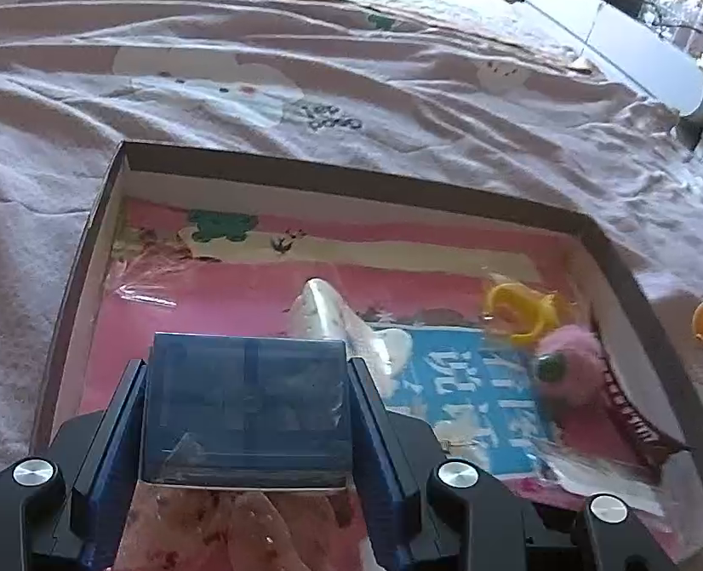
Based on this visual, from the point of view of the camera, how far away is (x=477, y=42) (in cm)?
64.6

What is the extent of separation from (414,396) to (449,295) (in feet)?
0.249

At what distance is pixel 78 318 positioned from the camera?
0.175 metres

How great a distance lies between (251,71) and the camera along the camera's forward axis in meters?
0.395

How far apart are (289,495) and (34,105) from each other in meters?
0.287

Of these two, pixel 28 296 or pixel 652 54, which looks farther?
pixel 652 54

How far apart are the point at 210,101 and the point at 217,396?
0.989 ft

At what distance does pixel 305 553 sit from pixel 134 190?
0.196 meters

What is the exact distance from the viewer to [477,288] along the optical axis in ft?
0.970

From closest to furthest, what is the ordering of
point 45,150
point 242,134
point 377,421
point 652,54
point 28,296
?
point 377,421 → point 28,296 → point 45,150 → point 242,134 → point 652,54

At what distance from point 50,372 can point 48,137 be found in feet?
0.639

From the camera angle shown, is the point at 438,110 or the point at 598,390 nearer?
the point at 598,390

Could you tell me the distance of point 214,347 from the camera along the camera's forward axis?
10.1 centimetres

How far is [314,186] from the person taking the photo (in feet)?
0.909

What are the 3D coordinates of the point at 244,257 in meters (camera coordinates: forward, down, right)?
(0.254, -0.014, -0.052)

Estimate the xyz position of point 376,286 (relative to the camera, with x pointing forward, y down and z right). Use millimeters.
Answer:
(270, 0, 13)

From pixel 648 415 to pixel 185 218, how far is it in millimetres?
283

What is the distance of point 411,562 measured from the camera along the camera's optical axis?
69 mm

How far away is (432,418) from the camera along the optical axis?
0.221 m

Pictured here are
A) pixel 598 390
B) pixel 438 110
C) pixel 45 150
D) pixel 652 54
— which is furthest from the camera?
pixel 652 54

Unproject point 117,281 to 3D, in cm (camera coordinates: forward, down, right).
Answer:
(21.7, -0.1, -10.3)

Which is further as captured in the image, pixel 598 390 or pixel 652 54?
pixel 652 54

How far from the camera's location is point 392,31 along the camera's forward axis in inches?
23.27
